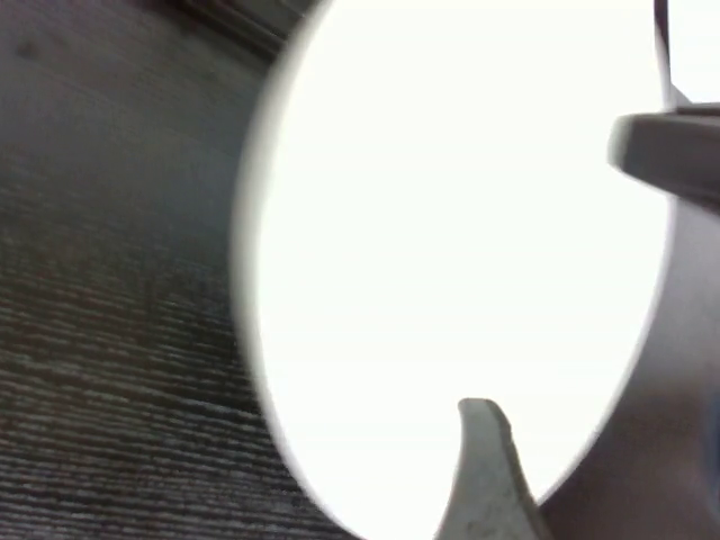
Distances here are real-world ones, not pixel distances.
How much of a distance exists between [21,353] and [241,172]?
165 millimetres

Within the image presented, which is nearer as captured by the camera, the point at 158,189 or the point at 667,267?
the point at 158,189

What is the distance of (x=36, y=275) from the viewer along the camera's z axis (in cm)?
33.8

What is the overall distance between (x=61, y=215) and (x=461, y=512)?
12.63 inches

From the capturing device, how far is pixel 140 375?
36.3 cm

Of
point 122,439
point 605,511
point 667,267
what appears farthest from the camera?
point 667,267

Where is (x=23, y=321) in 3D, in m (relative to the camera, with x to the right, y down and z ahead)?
(-0.160, 0.020, 0.330)

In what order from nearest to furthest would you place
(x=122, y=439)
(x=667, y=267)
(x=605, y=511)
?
(x=122, y=439) < (x=605, y=511) < (x=667, y=267)

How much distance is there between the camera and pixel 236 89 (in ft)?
1.41

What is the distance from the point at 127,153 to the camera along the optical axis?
0.38 meters

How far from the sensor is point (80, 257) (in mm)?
353

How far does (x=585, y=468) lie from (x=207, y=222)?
0.40 meters

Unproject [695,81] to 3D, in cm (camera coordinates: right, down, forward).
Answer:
(41.0, -23.9, 82.7)

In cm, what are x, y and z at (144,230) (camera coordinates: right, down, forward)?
(-11.6, -2.7, 37.6)

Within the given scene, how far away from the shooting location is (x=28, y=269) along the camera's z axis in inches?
13.24

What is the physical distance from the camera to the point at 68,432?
1.100ft

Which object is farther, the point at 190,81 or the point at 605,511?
the point at 605,511

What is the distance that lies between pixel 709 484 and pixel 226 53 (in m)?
0.65

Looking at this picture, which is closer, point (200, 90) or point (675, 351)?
point (200, 90)

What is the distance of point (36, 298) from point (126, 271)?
47 millimetres

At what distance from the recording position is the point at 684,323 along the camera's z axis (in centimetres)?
75.9

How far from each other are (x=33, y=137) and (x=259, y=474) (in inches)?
8.66

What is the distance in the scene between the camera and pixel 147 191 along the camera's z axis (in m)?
0.38
